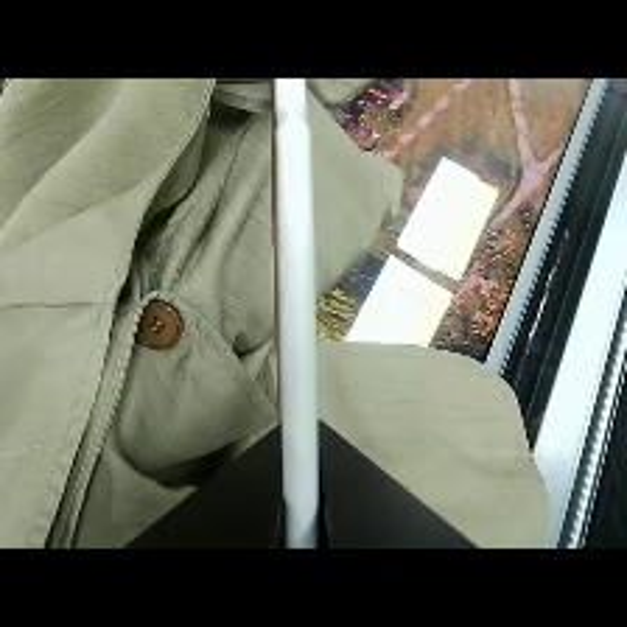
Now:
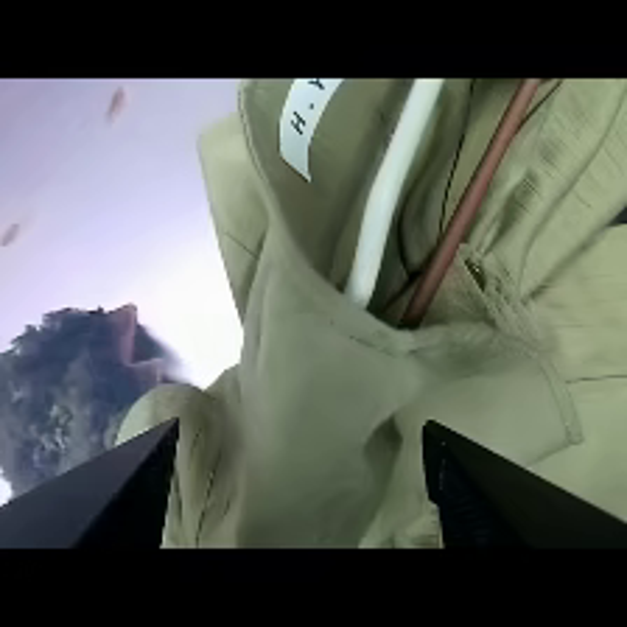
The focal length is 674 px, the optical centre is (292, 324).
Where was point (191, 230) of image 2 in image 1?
out of view
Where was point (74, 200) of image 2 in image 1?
out of view
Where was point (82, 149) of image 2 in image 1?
out of view
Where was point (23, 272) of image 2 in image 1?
out of view
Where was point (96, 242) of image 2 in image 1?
out of view
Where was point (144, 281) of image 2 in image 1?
out of view
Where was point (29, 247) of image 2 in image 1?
out of view
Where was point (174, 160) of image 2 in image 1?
out of view
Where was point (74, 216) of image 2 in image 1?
out of view
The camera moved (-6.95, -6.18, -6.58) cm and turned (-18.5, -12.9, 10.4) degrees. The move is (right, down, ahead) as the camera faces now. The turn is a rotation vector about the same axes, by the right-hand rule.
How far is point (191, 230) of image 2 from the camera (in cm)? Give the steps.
Match in image 1: out of view, so can't triangulate
Depth by eye ≈ 32.4 cm
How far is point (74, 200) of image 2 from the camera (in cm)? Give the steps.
Match in image 1: out of view, so can't triangulate
Depth by eye ≈ 32.9 cm
